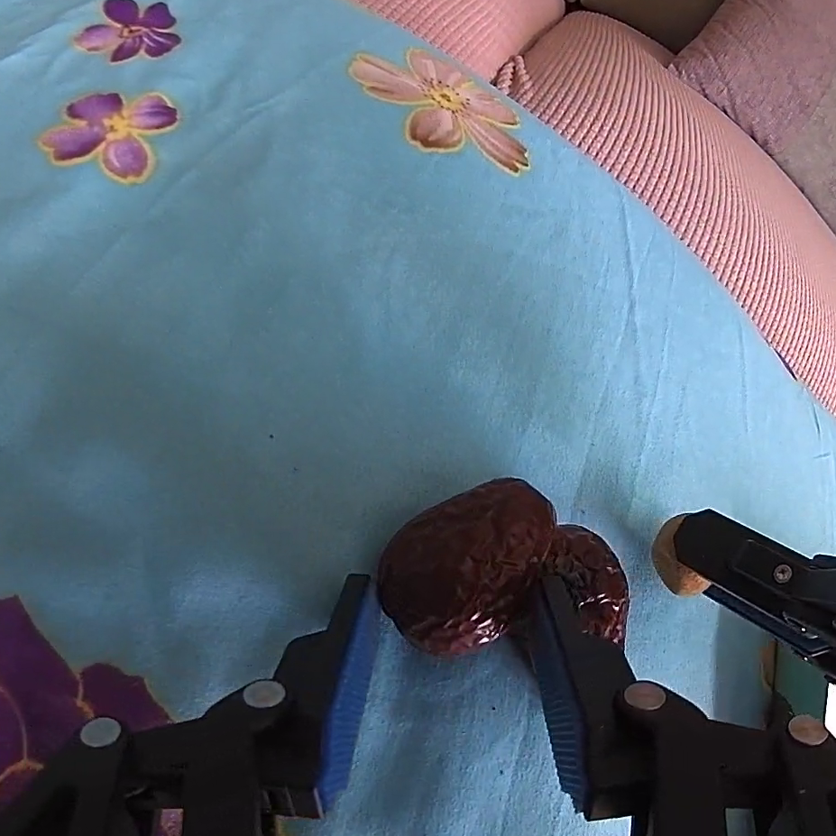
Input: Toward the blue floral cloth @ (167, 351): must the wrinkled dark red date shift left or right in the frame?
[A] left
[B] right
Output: A
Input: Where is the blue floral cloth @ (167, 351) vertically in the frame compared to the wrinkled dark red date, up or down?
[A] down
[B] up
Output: B
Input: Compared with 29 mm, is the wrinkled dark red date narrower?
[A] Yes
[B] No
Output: B
